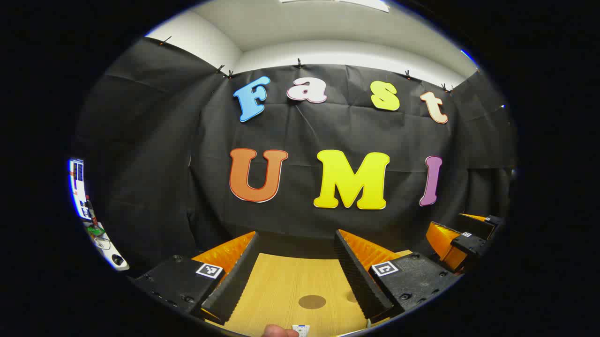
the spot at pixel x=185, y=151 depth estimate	59cm.
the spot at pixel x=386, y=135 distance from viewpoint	62cm.
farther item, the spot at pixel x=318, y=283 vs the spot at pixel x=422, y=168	The spot at pixel x=422, y=168.
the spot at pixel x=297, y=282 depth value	43cm.
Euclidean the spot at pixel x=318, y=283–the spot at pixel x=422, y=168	74cm.
